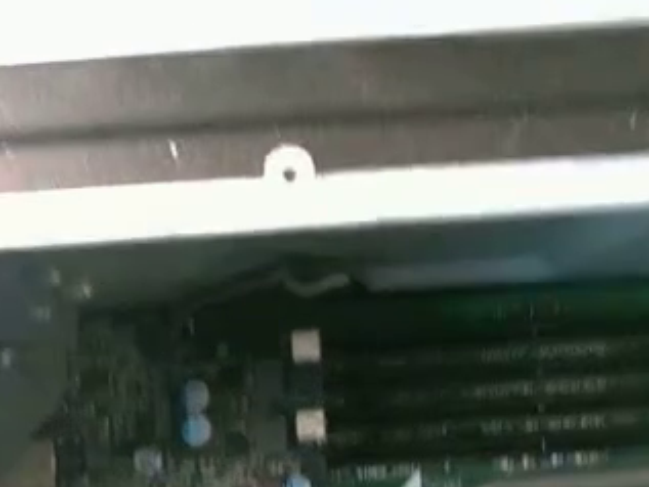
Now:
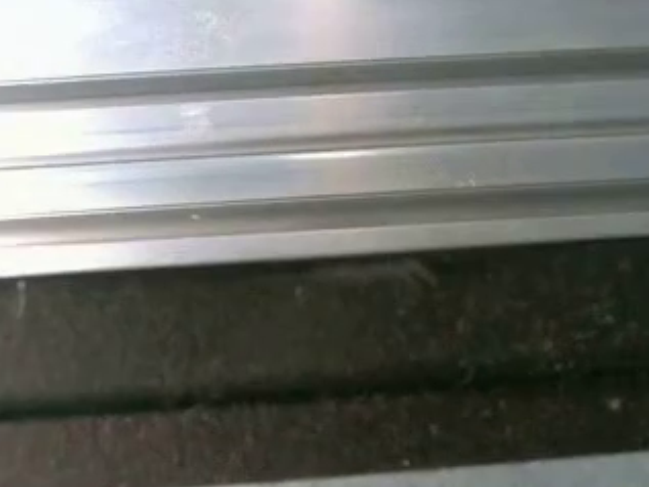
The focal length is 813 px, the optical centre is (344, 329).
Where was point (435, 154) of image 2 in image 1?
hidden
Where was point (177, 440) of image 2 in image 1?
out of view
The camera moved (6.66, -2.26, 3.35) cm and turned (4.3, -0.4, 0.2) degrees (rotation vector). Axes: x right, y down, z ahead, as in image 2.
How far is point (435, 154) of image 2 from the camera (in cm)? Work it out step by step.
Match in image 1: hidden, so can't triangulate
Depth by eye ≈ 23.2 cm
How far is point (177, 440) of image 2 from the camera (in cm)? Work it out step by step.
Match in image 1: out of view, so can't triangulate
Depth by eye ≈ 4.9 cm
